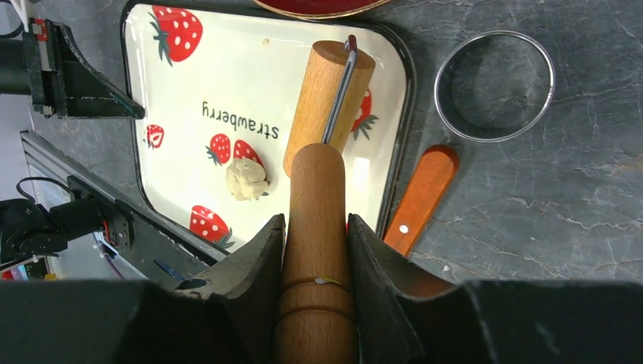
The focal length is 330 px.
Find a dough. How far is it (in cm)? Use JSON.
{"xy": [246, 183], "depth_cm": 32.7}
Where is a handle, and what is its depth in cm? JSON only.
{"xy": [438, 164], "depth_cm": 22.7}
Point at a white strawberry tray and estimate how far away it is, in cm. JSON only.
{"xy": [217, 62], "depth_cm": 33.0}
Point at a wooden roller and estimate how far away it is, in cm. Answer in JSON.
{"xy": [329, 56], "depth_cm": 18.6}
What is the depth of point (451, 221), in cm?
25.0
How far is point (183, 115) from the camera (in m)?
0.384
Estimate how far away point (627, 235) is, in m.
0.195
